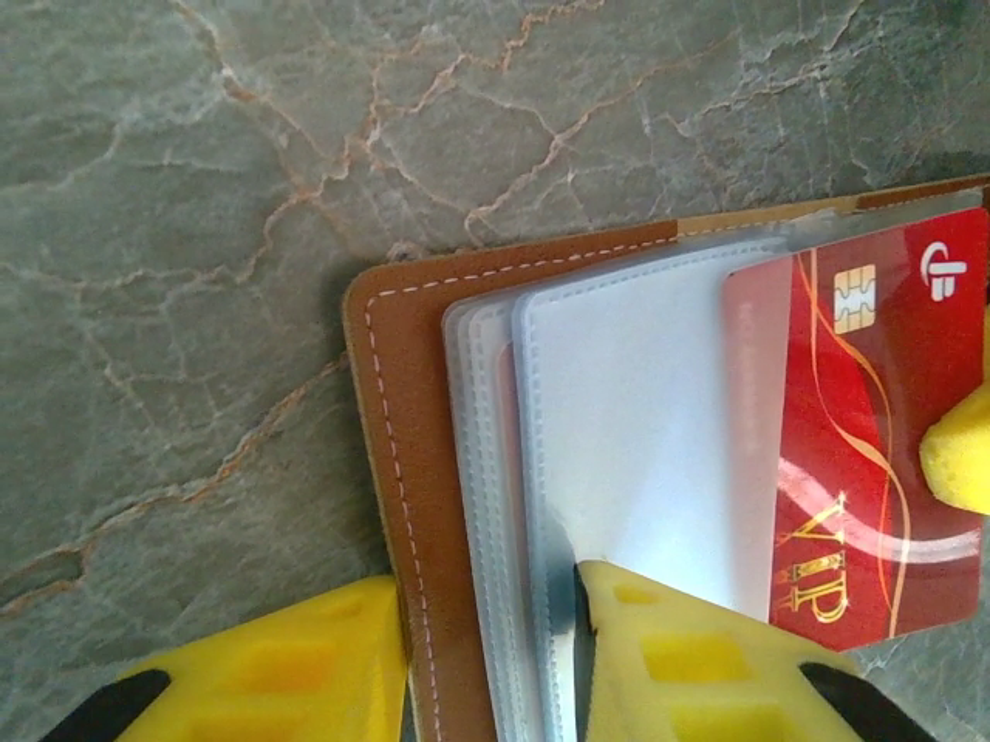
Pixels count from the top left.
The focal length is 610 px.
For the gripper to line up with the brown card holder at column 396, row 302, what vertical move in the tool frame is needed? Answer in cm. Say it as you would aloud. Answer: four centimetres up
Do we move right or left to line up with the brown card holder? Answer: left
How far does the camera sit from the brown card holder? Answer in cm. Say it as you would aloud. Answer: eight centimetres
